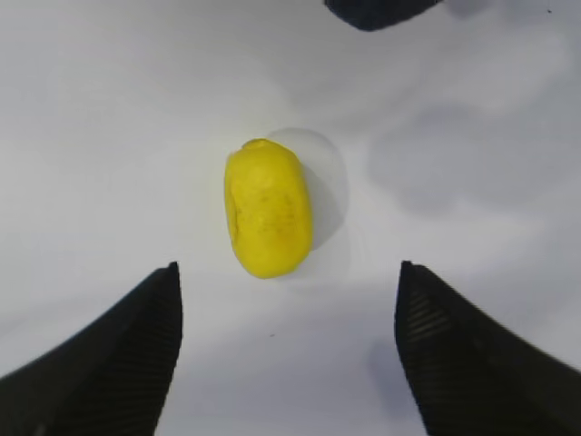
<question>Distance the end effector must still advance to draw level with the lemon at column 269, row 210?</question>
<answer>3.2in in the pointing direction.</answer>
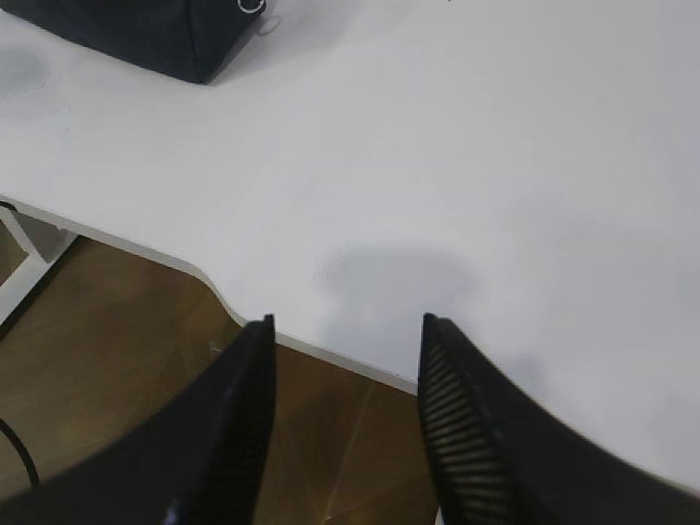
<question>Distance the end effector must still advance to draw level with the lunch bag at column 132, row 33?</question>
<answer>14.6in in the pointing direction.</answer>
